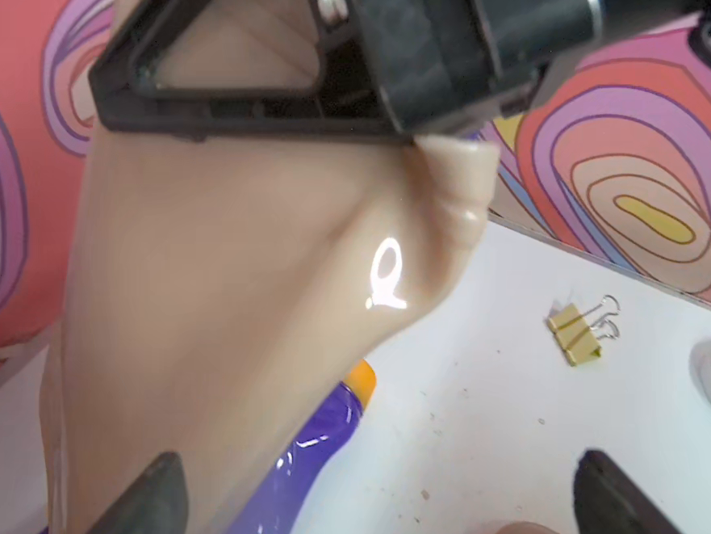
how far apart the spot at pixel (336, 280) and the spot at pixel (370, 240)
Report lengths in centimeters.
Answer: About 1.1 centimeters.
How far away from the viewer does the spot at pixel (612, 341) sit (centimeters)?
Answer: About 57.0 centimeters.
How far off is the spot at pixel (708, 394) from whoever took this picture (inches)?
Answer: About 20.9 inches.
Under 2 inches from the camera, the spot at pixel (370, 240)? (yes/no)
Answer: No.
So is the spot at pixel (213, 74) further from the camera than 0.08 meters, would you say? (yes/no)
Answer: Yes.
